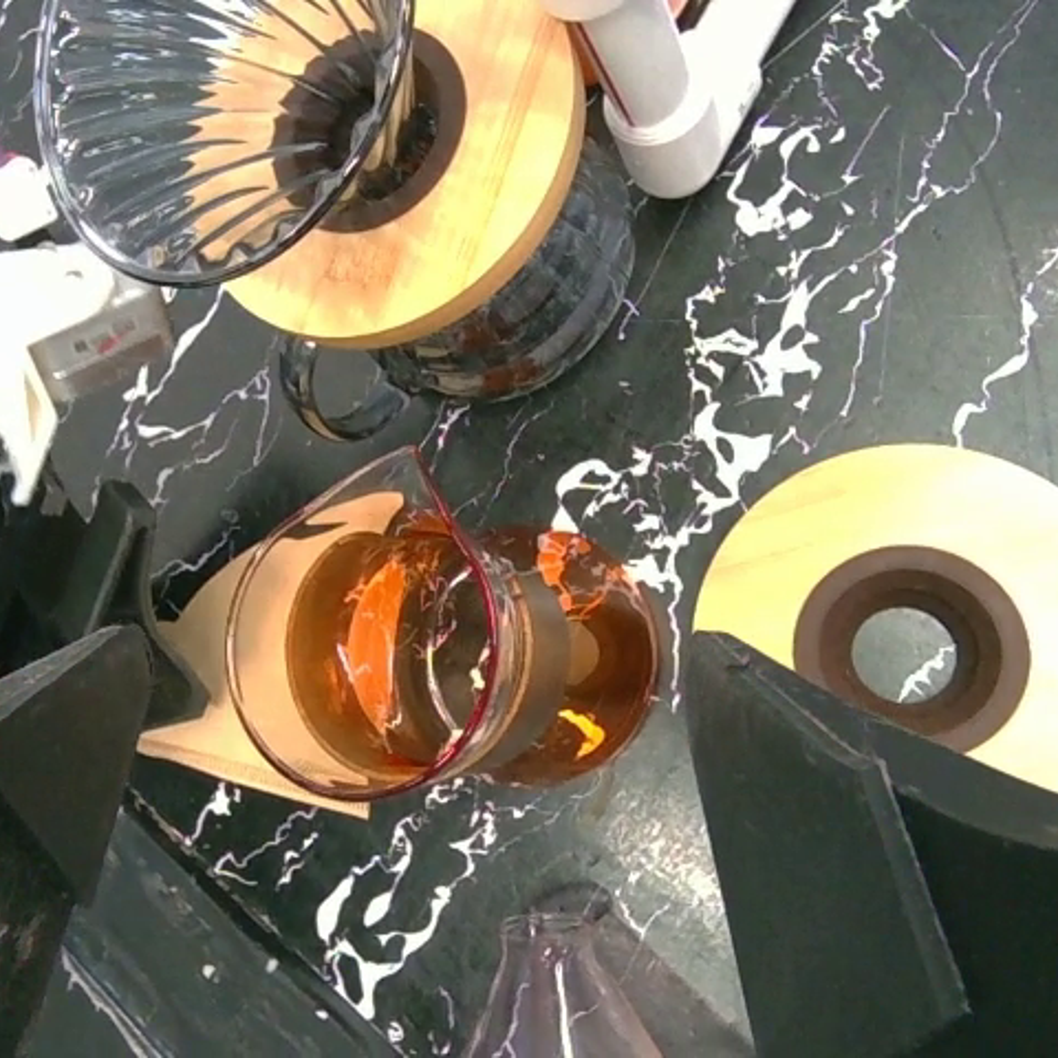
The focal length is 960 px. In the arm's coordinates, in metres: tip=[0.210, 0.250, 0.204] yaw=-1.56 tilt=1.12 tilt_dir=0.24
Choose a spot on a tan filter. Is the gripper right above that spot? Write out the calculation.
Tan filter: at (913, 527)
Going straight down, the gripper lands at: (660, 689)
Offset right in the image: about 0.078 m
Offset up in the image: about 0.043 m
Image right, in the arm's axes = (cos(yaw), sin(yaw)) = (cos(-1.56), sin(-1.56)) = (0.011, -1.000)
Image up, in the arm's axes = (-sin(yaw), cos(yaw)) = (1.000, 0.011)
Move = offset right * image right + offset up * image up = 0.078 * (0.011, -1.000) + 0.043 * (1.000, 0.011) = (0.044, -0.078) m
New position = tip + move = (0.210, 0.250) + (0.044, -0.078) = (0.254, 0.172) m
Distance to move = sqrt(0.044^2 + (-0.078)^2) = 0.090 m
Lined up (within 0.02 m)? 0.090 >= 0.02, so no
